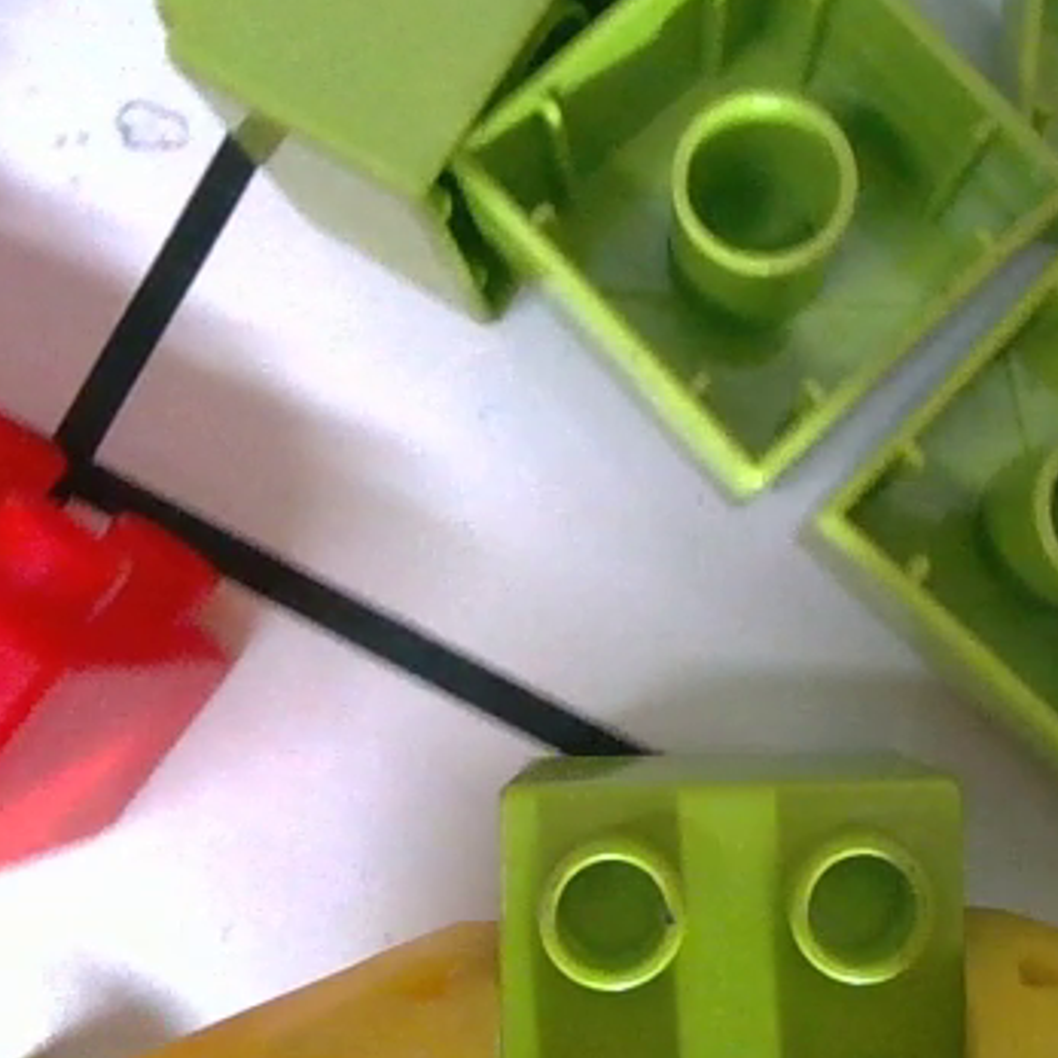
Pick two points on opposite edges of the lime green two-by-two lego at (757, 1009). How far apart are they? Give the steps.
Real span ≈ 3.0 cm
Endpoints: (501, 1009), (965, 1009)
Span in pixels = 965 - 501 = 464 px
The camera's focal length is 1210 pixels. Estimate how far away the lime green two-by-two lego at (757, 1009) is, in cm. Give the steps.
Distance = focal length × real span / span in pixels = 1210 × 3.0 / 464 = 7.8 cm
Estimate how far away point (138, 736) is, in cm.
9.2
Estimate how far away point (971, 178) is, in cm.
9.1
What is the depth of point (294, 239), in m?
0.105
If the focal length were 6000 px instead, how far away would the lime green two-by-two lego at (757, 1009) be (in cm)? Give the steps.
Distance = focal length × real span / span in pixels = 6000 × 3.0 / 464 = 38.8 cm
